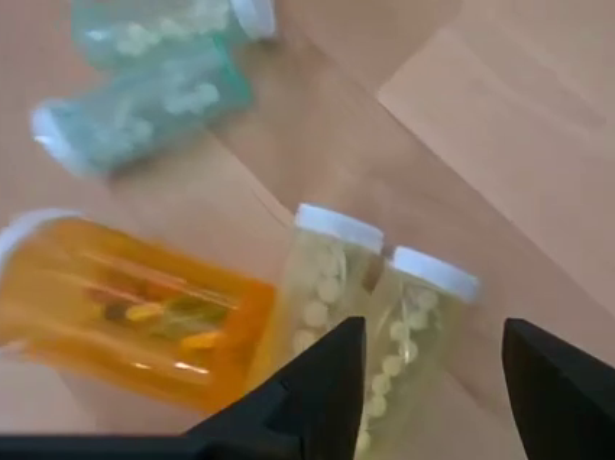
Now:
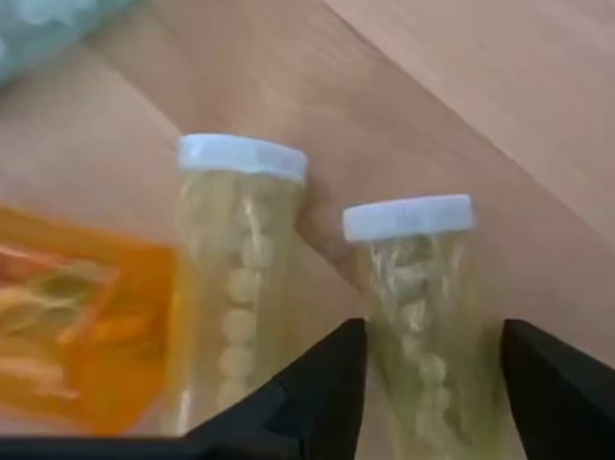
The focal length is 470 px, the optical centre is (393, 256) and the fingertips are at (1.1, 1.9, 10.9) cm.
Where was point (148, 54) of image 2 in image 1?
[251, 137]
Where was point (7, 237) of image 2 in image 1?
[151, 268]
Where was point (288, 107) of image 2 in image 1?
[352, 181]
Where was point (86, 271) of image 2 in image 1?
[211, 297]
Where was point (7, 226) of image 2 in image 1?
[154, 260]
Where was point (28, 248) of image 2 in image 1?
[165, 277]
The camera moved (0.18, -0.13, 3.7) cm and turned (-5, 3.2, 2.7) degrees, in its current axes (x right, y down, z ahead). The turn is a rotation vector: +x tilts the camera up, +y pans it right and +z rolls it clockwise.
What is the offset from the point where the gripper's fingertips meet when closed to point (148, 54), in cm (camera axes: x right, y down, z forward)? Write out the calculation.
Same point in image 1: (251, 137)
Lens distortion: small
Corrected for the turn = (251, 137) rotated by (5, -3.2, -2.7) degrees = (211, 97)
Shift in x = 211 - 148 = 63 px
Pixels from centre = 211 - 393 = -182 px
Depth = (focal length * move right - pixels from centre * move ahead) / shift = (470 * 0.18 - (-182) * 3.7) / 63 = (84.6 - (-673.4)) / 63 = 758 / 63 = 12.0 cm
Right of the camera = (x - centre x) * depth / focal length = (148 - 393) * 12.0 / 470 = -6.3 cm
Down from the camera = (y - centre y) * depth / focal length = (54 - 256) * 12.0 / 470 = -5.2 cm
Offset = (right, down, depth) - fingertips = (-6.3, -5.2, 12.0) - (1.1, 1.9, 10.9) = (-7.4, -7.1, 1.1) cm
Is that point where the fingertips would close? no
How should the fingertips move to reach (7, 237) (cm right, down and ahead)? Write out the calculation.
Same point in image 1: (151, 268)
Lens distortion: small
Corrected for the turn = (151, 268) rotated by (5, -3.2, -2.7) degrees = (117, 239)
Shift in x = 117 - 7 = 110 px
Pixels from centre = 117 - 393 = -276 px
Depth = (focal length * move right - pixels from centre * move ahead) / shift = (470 * 0.18 - (-276) * 3.7) / 110 = (84.6 - (-1021.2)) / 110 = 1105.8 / 110 = 10.1 cm
Right of the camera = (x - centre x) * depth / focal length = (7 - 393) * 10.1 / 470 = -8.3 cm
Down from the camera = (y - centre y) * depth / focal length = (237 - 256) * 10.1 / 470 = -0.4 cm
Offset = (right, down, depth) - fingertips = (-8.3, -0.4, 10.1) - (1.1, 1.9, 10.9) = (-9.4, -2.3, -0.8) cm
Is that point where the fingertips would close? no
